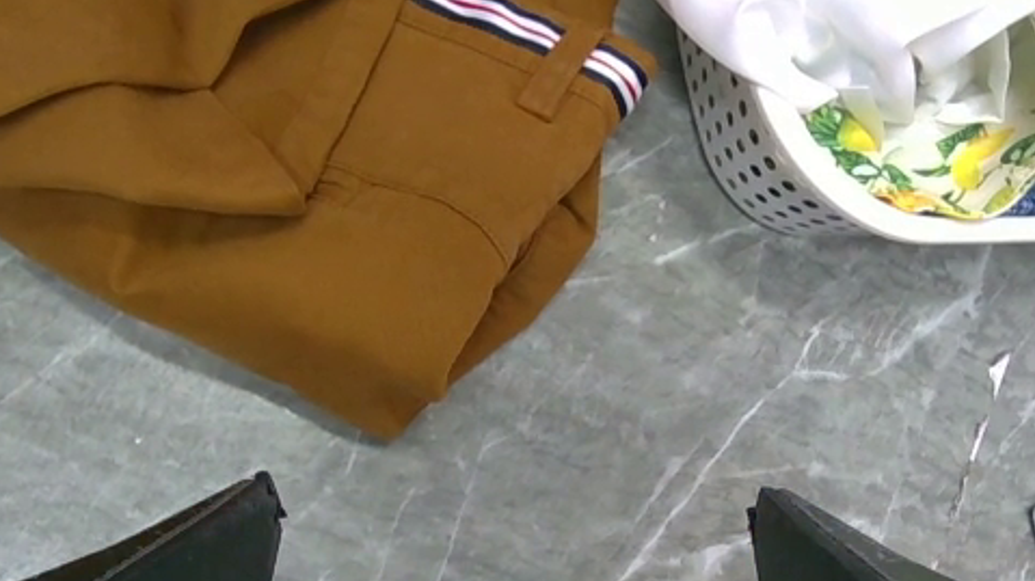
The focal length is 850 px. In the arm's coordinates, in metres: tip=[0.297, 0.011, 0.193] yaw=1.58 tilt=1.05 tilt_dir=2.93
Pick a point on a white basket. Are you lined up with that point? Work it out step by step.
White basket: pixel (802, 191)
Spot straight below the gripper: (362, 503)
Offset right in the picture ≈ 0.151 m
Offset up in the picture ≈ 0.121 m
Picture right, in the arm's axes = (cos(yaw), sin(yaw)) = (cos(1.58), sin(1.58)) = (-0.009, 1.000)
Picture up, in the arm's axes = (-sin(yaw), cos(yaw)) = (-1.000, -0.009)
Move = offset right × picture right + offset up × picture up = 0.151 × (-0.009, 1.000) + 0.121 × (-1.000, -0.009) = (-0.122, 0.150) m
Goal = tip + move = (0.297, 0.011) + (-0.122, 0.150) = (0.175, 0.161) m
Length of the move = √((-0.122)² + 0.150²) = 0.193 m
Lined up (within 0.02 m)? 0.193 ≥ 0.02, so no
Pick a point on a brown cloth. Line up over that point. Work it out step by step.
Brown cloth: pixel (299, 117)
Spot straight below the gripper: (362, 503)
Offset right in the picture ≈ -0.034 m
Offset up in the picture ≈ 0.121 m
Picture right, in the arm's axes = (cos(yaw), sin(yaw)) = (cos(1.58), sin(1.58)) = (-0.009, 1.000)
Picture up, in the arm's axes = (-sin(yaw), cos(yaw)) = (-1.000, -0.009)
Move = offset right × picture right + offset up × picture up = -0.034 × (-0.009, 1.000) + 0.121 × (-1.000, -0.009) = (-0.121, -0.035) m
Goal = tip + move = (0.297, 0.011) + (-0.121, -0.035) = (0.176, -0.024) m
Length of the move = √((-0.121)² + (-0.035)²) = 0.126 m
Lined up before the move (within 0.02 m)? 0.126 ≥ 0.02, so no
